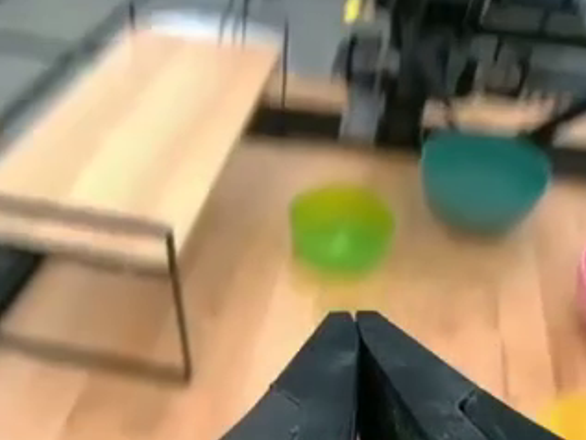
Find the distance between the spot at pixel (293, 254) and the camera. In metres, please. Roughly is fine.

0.65 metres

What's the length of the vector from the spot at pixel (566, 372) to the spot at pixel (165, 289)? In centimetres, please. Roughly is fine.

40 centimetres

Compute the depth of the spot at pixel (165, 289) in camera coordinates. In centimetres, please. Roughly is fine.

61 centimetres

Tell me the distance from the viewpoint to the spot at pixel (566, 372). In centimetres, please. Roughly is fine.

55 centimetres

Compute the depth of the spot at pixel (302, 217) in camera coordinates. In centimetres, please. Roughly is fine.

66 centimetres

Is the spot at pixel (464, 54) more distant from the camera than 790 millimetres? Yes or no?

no

